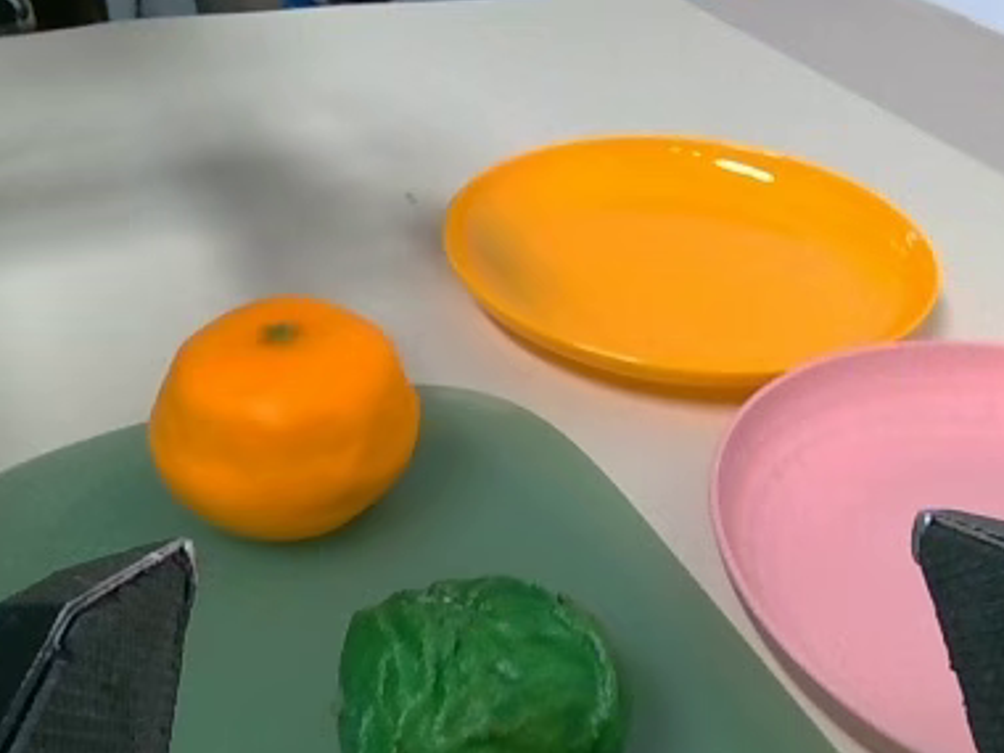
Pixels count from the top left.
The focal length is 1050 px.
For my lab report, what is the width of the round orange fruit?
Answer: about 6.7 cm
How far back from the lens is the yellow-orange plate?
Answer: about 44.1 cm
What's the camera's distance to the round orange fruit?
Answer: about 26.5 cm
